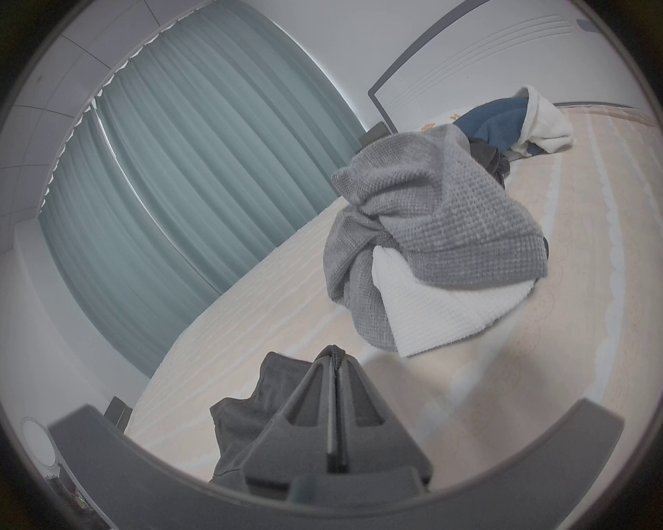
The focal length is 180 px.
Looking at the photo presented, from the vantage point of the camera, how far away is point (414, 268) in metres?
0.11

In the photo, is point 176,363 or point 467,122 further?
point 176,363

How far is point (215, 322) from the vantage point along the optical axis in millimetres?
558

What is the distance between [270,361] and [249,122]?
57.32 inches

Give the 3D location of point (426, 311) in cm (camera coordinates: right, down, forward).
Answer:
(6.1, 3.0, 10.4)

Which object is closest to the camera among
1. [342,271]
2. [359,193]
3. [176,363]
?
[359,193]

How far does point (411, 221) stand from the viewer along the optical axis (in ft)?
0.32

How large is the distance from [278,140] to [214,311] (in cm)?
116.5

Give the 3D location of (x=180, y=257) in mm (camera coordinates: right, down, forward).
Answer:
(-1153, -60, 1117)

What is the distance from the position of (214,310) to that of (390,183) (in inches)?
36.10

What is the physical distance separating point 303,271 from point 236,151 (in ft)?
3.86

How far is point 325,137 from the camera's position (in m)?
1.18

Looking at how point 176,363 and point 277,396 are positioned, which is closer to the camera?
point 277,396

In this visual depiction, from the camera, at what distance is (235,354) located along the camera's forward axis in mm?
283

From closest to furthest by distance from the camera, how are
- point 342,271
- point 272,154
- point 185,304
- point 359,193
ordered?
point 359,193, point 342,271, point 272,154, point 185,304

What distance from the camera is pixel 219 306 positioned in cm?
78.3

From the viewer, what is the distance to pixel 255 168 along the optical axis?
109.7 cm

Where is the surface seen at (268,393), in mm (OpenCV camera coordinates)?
(-65, 133, 156)

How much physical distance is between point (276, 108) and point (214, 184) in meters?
0.71

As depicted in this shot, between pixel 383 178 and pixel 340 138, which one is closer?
pixel 383 178

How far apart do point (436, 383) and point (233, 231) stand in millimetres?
1377

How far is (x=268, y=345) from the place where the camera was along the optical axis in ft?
0.80

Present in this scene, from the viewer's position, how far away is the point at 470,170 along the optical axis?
0.08 metres
